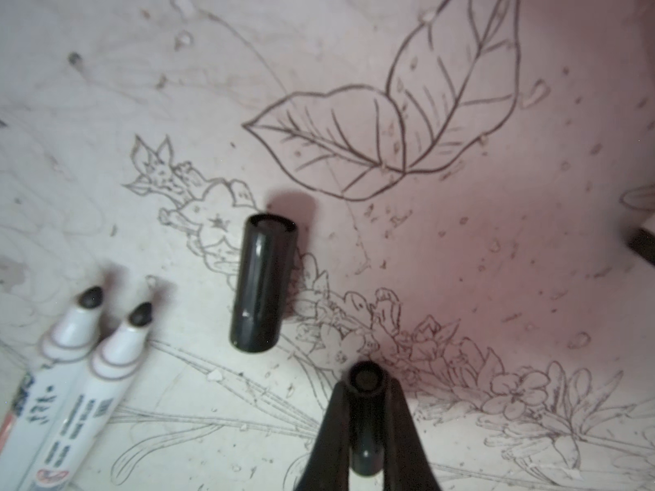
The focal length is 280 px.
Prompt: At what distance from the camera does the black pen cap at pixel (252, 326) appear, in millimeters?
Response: 74 millimeters from the camera.

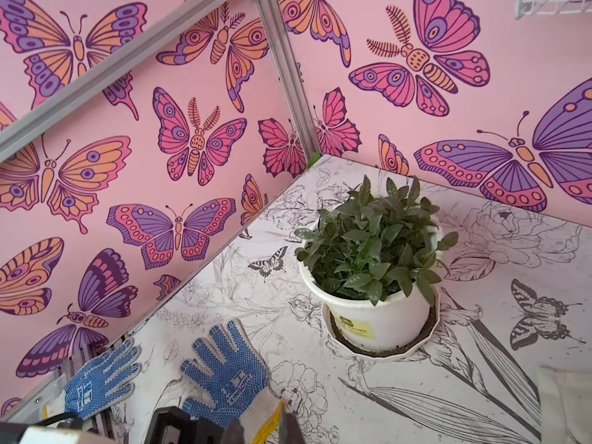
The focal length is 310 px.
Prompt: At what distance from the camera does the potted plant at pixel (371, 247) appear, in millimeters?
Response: 308 millimeters from the camera.

